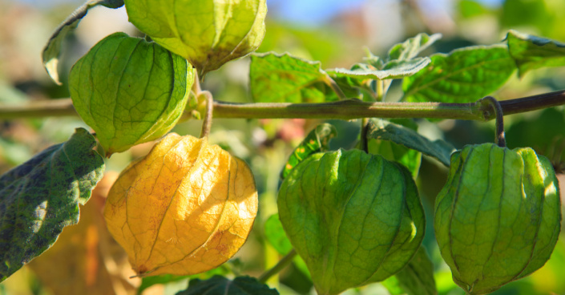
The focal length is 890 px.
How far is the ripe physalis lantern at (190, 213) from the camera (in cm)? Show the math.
Opposite edges: (104, 207), (258, 207)
True size ≈ 3.4 cm
Size in pixels = 258 - 104 = 154 px
Distance from the camera = focal length * true size / size in pixels = 890 * 3.4 / 154 = 19.6 cm
